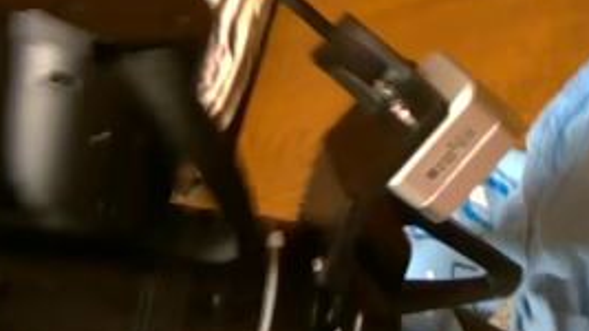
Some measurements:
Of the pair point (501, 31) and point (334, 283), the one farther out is point (501, 31).
